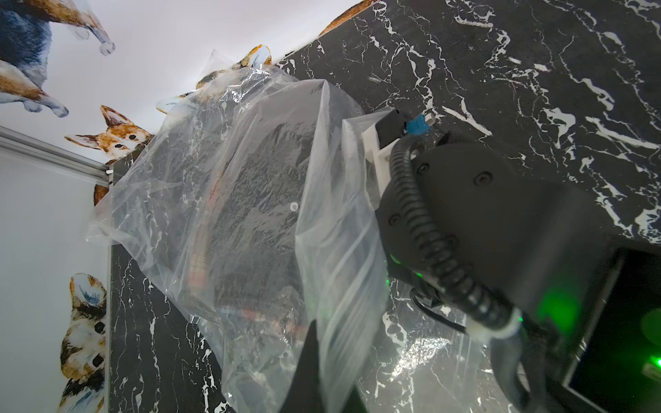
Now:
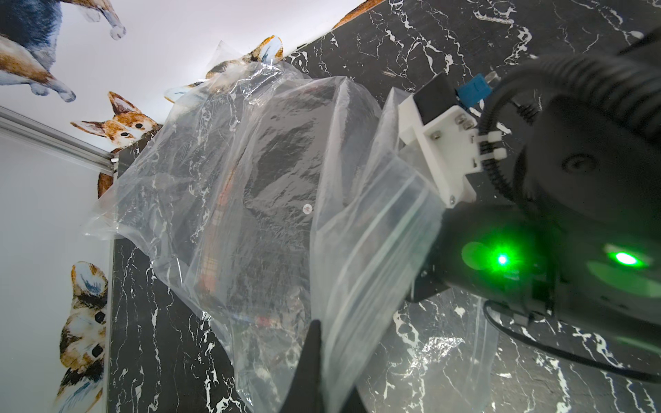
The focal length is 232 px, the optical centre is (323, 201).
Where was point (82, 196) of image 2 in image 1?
[78, 207]
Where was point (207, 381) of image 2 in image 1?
[204, 387]
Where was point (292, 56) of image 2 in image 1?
[280, 64]
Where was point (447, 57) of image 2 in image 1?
[430, 61]
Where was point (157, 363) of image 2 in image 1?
[156, 371]
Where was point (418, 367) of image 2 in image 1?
[407, 366]
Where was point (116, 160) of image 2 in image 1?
[111, 171]
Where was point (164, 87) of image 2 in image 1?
[156, 98]
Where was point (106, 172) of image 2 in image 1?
[101, 184]
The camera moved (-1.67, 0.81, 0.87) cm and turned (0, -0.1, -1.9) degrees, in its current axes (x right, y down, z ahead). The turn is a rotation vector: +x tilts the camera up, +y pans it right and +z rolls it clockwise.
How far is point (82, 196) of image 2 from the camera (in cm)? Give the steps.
In image 1: (78, 207)
Lens distortion: small
Without the rotation = (78, 207) rotated by (0, 0.1, 1.9) degrees = (79, 199)
Shift in x = 79 - 82 = -3 px, too small to triangulate
Depth by eye ≈ 55.4 cm
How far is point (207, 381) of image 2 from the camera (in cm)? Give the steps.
In image 1: (204, 387)
Lens distortion: small, but non-square pixels can throw off triangulation
Depth by eye ≈ 36.3 cm
